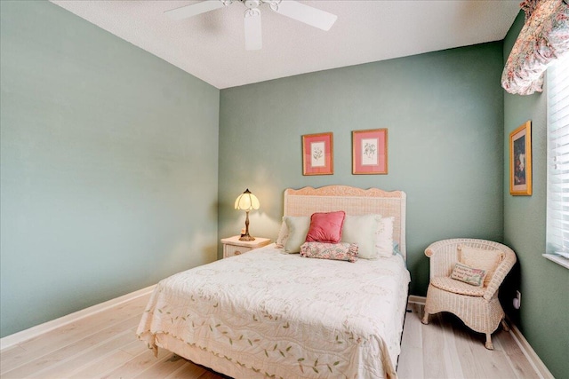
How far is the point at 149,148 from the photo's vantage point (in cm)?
335

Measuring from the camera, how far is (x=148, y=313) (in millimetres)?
1988

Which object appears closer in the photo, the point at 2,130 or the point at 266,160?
the point at 2,130

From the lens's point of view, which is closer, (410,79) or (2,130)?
(2,130)

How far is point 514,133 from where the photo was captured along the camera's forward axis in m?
2.52

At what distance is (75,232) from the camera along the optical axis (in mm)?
2650

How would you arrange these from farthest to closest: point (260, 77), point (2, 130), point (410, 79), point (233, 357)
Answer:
point (260, 77), point (410, 79), point (2, 130), point (233, 357)

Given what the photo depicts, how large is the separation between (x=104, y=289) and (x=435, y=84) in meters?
4.13

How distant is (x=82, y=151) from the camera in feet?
8.85

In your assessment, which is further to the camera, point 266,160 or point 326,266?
point 266,160

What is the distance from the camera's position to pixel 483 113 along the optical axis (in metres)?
2.95

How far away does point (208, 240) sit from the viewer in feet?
13.9

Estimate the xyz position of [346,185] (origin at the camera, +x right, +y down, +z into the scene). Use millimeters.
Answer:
(769, -44, 3535)

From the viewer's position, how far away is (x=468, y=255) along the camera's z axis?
2.69m

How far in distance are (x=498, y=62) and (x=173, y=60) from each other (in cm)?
363

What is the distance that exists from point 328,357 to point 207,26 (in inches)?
115

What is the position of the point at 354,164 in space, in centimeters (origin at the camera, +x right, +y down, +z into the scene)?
(86, -31, 351)

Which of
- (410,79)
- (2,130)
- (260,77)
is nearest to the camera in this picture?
(2,130)

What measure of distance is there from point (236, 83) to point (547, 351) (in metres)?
4.30

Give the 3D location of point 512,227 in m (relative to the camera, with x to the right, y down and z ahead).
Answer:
(2.09, 0.35, 2.60)

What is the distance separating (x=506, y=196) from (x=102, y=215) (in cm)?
401

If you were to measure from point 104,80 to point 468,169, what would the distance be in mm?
3857

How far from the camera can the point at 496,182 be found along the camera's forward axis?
9.46 feet
